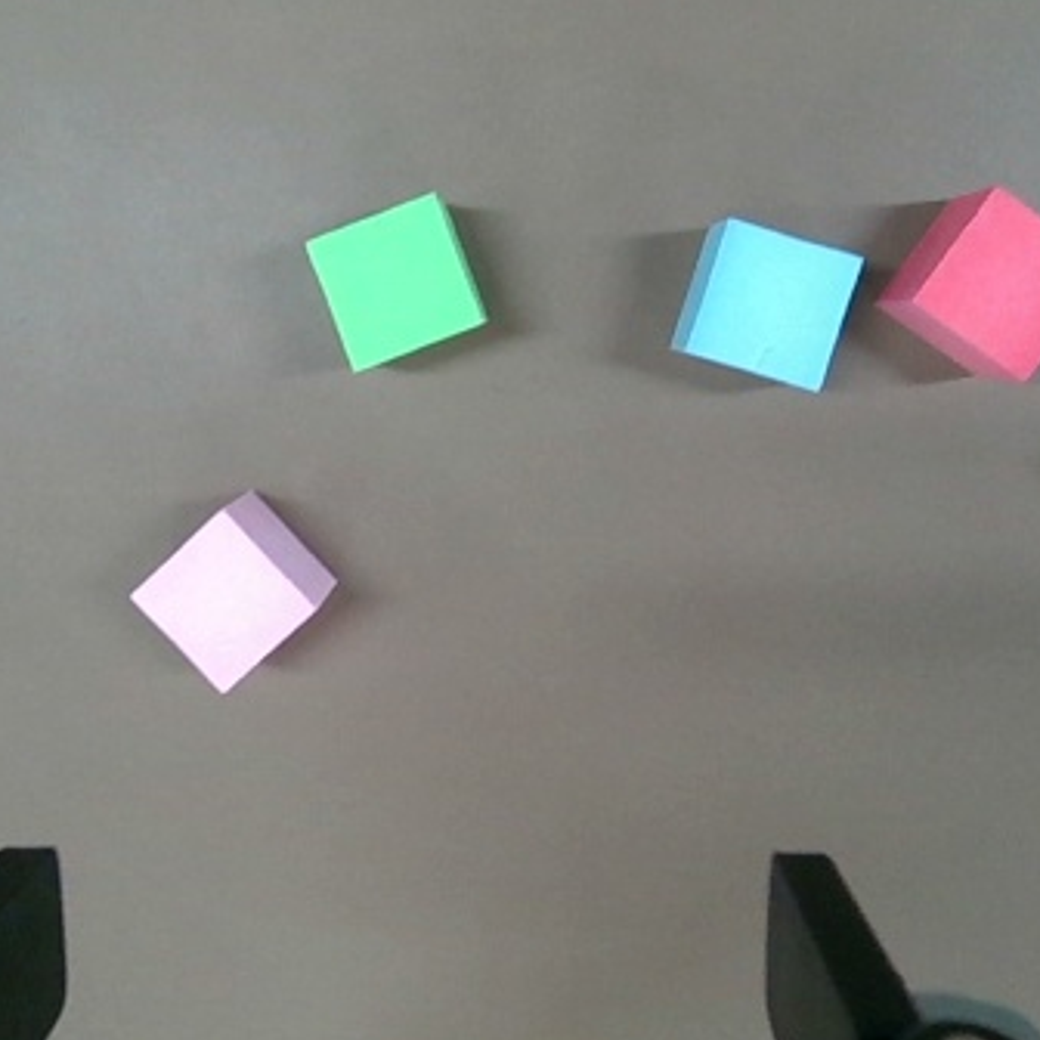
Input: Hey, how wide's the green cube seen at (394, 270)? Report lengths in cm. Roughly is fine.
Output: 6 cm
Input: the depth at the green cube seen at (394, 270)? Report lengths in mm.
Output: 514 mm
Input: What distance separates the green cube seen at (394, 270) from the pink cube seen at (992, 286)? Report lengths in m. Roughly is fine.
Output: 0.25 m
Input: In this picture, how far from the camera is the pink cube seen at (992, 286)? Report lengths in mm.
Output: 508 mm
